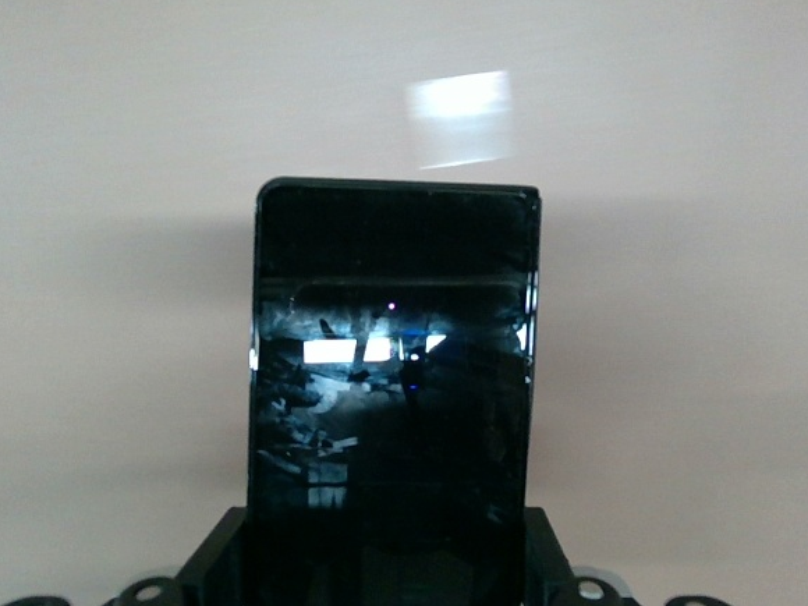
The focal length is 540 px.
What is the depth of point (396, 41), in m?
0.182
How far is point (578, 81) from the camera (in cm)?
18.6
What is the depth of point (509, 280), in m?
0.128
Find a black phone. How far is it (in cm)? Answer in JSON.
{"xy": [394, 316], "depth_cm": 12.8}
